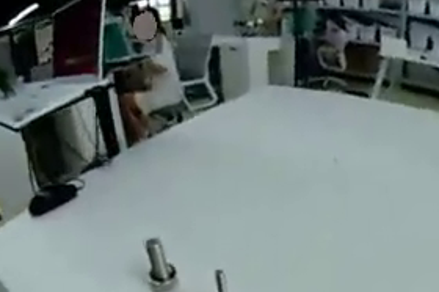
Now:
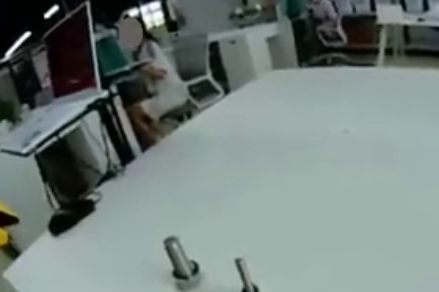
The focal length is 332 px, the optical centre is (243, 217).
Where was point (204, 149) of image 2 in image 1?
[194, 154]
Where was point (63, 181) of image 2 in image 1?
[46, 161]
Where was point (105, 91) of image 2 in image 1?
[105, 80]
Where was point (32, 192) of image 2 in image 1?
[15, 169]
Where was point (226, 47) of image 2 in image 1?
[226, 54]
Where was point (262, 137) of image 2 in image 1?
[253, 151]
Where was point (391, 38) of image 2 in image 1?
[389, 71]
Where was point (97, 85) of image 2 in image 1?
[99, 73]
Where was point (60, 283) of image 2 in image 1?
[34, 266]
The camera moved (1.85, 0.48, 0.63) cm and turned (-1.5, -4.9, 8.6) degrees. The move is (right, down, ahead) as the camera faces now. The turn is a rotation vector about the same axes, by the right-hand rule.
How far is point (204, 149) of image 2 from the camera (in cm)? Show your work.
Same point in image 1: (194, 154)
Lens distortion: small
Corrected for the turn = (194, 154) rotated by (1.5, 4.9, -8.6) degrees = (213, 152)
Parallax in x = 213 - 204 = 9 px, too small to triangulate
Estimated depth ≈ 73.6 cm
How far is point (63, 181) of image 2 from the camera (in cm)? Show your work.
Same point in image 1: (46, 161)
Lens distortion: too large to triangulate
Estimated depth ≈ 246.3 cm
